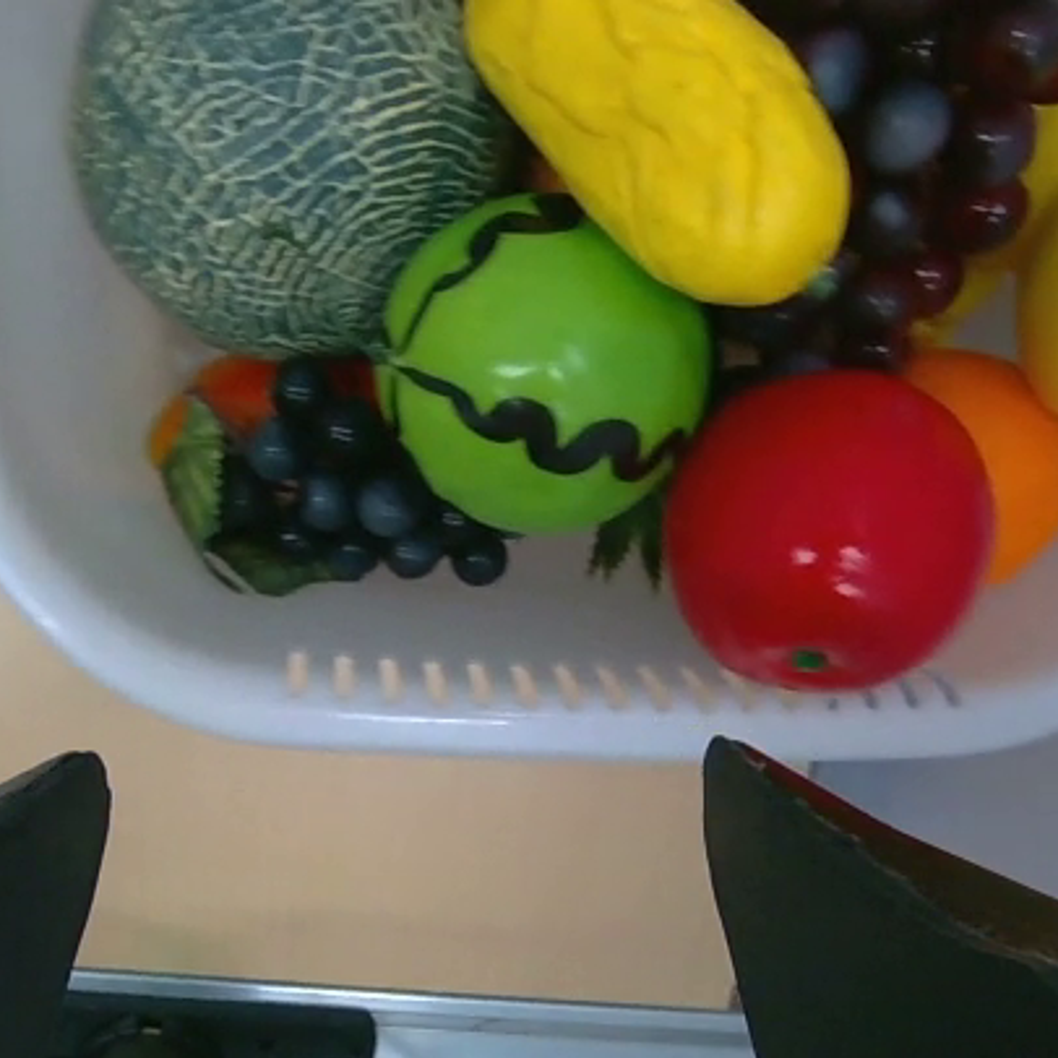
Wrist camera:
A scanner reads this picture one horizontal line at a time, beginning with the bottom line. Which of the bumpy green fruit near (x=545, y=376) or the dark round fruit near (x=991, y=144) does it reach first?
the bumpy green fruit
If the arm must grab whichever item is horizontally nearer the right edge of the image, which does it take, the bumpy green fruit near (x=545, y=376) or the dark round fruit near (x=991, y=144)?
the dark round fruit
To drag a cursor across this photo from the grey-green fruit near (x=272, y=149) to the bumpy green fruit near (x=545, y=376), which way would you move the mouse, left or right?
right
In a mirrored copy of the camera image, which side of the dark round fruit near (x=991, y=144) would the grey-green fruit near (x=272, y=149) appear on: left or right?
right
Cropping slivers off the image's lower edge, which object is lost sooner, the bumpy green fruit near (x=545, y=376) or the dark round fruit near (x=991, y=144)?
the bumpy green fruit
